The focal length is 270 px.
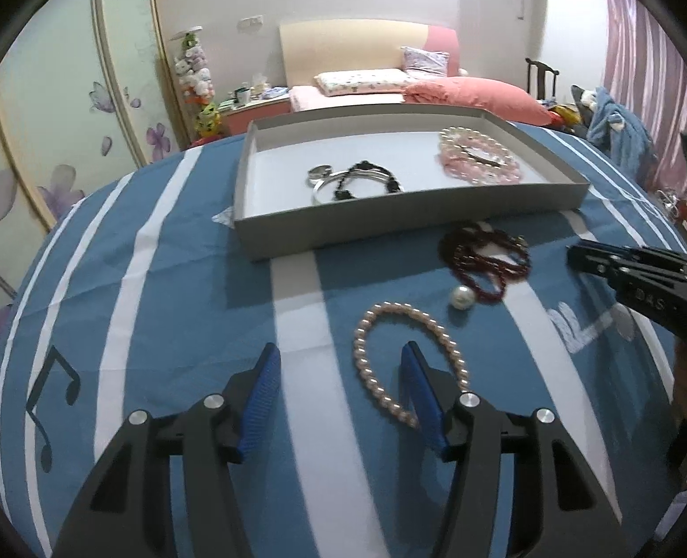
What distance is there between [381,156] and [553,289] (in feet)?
0.646

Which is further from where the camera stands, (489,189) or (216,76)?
(216,76)

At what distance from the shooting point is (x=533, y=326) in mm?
129

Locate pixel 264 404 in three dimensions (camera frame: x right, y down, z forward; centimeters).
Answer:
(-3.0, 4.8, 9.3)

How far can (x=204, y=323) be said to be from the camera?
0.140m

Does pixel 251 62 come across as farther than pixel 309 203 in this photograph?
Yes

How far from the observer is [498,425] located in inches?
2.42

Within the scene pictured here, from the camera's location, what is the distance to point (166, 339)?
0.133 meters

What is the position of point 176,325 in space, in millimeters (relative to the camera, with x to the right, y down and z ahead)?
(-100, 28, 140)

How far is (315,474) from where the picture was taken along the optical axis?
92 mm

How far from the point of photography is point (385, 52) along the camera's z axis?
1559 millimetres

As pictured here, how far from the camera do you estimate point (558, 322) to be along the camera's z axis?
12.8 centimetres

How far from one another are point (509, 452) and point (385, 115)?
35.1cm

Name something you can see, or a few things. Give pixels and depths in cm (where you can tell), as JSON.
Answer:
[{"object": "loose white pearl pendant", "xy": [462, 297], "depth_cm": 13.6}, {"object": "tangled dark red bead necklace", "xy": [484, 259]}, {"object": "blue-and-white striped bedspread", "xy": [188, 303], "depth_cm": 14.9}, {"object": "pale pink pearl bracelet", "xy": [362, 353]}, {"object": "shallow grey cardboard tray", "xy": [387, 223], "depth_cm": 16.6}]

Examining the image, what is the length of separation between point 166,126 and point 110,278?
1.896m

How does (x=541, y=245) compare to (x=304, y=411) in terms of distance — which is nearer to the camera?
(x=304, y=411)

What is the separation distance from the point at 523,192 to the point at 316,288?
16.8cm

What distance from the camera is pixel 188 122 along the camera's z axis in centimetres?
159.4
